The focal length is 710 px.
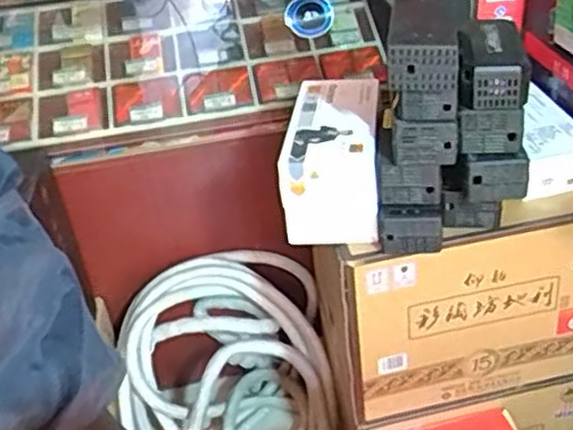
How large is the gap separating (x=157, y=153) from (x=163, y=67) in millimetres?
155

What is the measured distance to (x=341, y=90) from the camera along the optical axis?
99.9 cm

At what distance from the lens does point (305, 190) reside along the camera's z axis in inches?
34.38

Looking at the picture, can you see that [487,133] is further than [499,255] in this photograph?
No

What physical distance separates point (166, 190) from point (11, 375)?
1.043 metres

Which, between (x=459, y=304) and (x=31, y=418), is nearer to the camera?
(x=31, y=418)

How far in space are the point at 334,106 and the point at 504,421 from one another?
535 millimetres

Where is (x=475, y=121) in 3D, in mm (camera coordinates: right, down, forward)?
(225, -111, 820)

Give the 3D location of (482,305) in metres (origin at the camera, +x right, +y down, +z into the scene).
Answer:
(0.272, 0.124, 0.975)

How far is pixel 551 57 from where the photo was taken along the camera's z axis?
1.027 metres

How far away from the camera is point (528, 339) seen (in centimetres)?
102.4

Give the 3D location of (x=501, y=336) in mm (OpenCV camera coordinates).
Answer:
(310, 172, 1015)

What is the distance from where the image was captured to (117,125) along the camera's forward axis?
1.239 m

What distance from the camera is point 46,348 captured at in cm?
30.2

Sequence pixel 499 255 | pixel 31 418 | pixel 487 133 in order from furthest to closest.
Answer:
pixel 499 255 > pixel 487 133 > pixel 31 418

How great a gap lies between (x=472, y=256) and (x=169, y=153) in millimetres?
604

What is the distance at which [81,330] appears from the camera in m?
0.309

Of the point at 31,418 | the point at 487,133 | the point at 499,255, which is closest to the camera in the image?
the point at 31,418

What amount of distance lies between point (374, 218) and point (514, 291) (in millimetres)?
233

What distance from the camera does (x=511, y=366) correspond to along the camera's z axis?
41.36 inches

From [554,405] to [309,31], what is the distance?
0.712m

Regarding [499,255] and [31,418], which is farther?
[499,255]

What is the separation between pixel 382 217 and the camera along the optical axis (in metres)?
0.877
